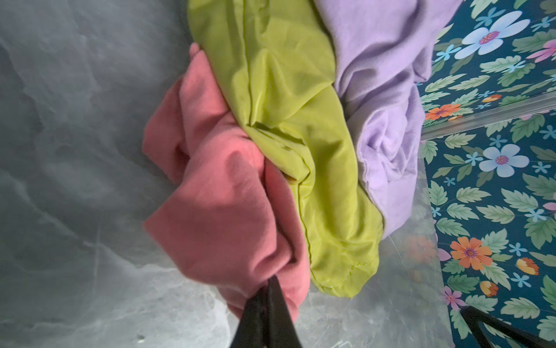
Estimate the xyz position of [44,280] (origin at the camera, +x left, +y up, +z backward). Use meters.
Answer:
(0.107, -0.047, -0.093)

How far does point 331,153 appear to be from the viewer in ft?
0.464

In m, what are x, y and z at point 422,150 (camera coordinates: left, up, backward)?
(-0.563, 0.087, -0.706)

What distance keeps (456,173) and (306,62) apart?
782 mm

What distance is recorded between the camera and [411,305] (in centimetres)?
39.0

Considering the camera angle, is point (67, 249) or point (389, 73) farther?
point (389, 73)

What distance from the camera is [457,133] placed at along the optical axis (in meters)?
0.636

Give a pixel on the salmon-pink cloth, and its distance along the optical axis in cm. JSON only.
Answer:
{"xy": [216, 196], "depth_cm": 9.2}

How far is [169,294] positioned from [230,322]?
0.083 meters

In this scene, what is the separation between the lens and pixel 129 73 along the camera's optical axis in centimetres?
13.0

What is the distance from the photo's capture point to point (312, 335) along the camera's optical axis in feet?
0.658

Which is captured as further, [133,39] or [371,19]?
[133,39]

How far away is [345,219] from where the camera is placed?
0.167 meters

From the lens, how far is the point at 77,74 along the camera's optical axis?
11.2 cm

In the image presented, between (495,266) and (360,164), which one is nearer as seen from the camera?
(360,164)

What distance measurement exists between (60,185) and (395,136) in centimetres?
26.9

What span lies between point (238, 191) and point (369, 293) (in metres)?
0.301

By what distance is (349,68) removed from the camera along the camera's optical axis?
12.6 cm
